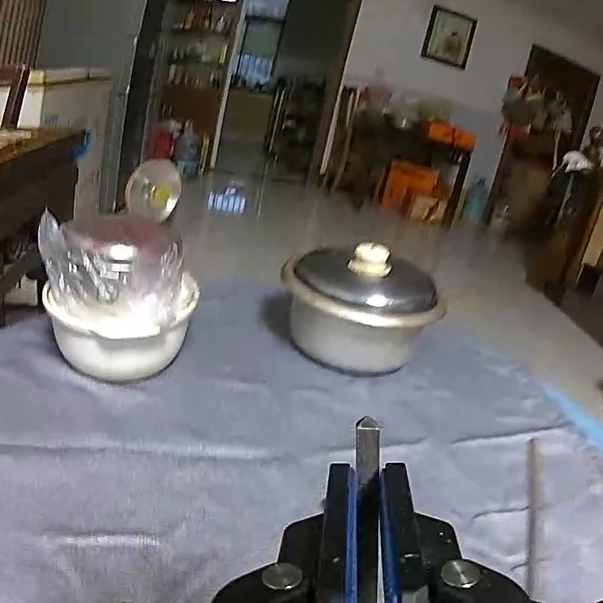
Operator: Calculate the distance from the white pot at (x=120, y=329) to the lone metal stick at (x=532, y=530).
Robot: 0.453 m
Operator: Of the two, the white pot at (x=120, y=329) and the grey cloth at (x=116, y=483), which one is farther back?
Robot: the white pot
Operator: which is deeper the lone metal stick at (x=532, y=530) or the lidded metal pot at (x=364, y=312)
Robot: the lidded metal pot
